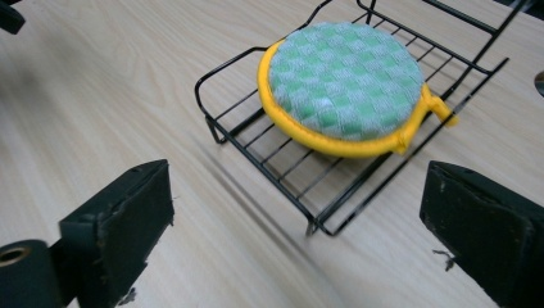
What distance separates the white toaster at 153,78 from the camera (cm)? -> No white toaster in view
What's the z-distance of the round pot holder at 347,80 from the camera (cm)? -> 18.8 centimetres
